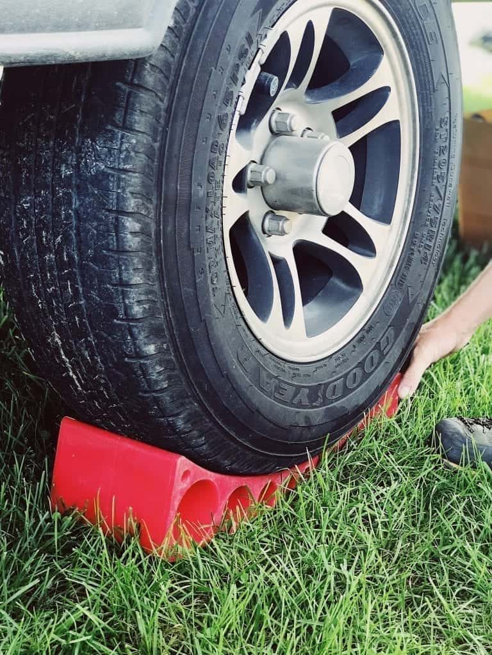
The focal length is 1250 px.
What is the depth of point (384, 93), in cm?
130.0
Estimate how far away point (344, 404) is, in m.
1.296
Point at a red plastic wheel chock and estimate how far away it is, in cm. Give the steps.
Location: (164, 486)
Edge pixels: (51, 491), (394, 412)
Size in the image = √((394 - 51)² + (491 - 412)²) = 352 px
True size ≈ 33.6 cm
Distance = focal length × true size / size in the image = 1250 × 33.6 / 352 = 119.3 cm
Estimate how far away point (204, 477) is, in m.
1.189
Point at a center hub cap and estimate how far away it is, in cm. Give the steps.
Location: (309, 174)
Edge pixels: (262, 162), (353, 183)
Size in the image = √((353 - 262)² + (183 - 162)²) = 93 px
True size ≈ 9.1 cm
Distance = focal length × true size / size in the image = 1250 × 9.1 / 93 = 122.3 cm
